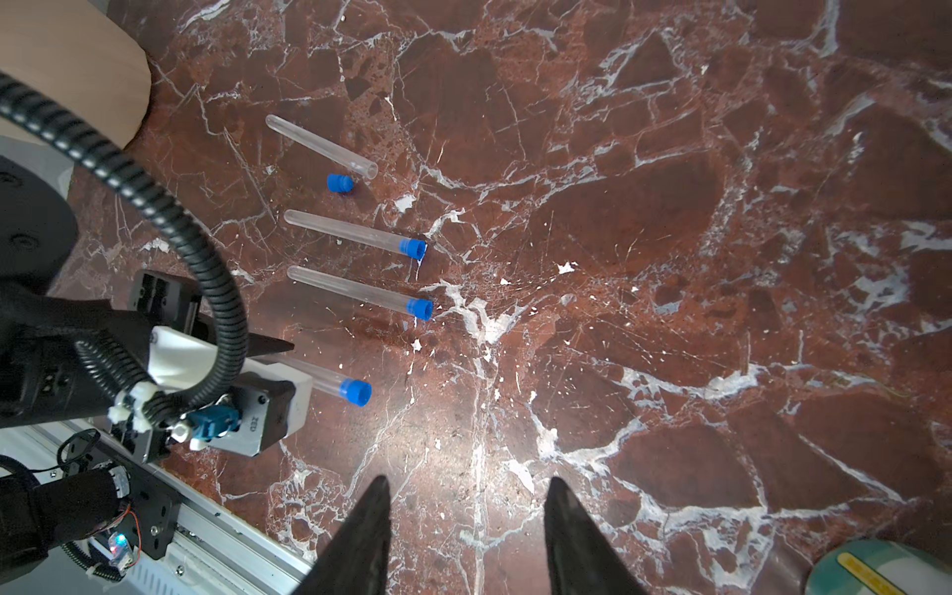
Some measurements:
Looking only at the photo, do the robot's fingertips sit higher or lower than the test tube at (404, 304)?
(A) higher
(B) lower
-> (B) lower
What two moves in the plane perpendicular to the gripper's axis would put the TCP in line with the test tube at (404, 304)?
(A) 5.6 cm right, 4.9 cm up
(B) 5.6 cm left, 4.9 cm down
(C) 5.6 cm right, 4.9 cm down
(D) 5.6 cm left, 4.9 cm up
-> (B) 5.6 cm left, 4.9 cm down
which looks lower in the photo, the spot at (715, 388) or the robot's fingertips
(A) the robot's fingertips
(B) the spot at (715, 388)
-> (A) the robot's fingertips
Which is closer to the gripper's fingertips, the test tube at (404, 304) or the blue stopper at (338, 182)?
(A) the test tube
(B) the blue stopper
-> (A) the test tube
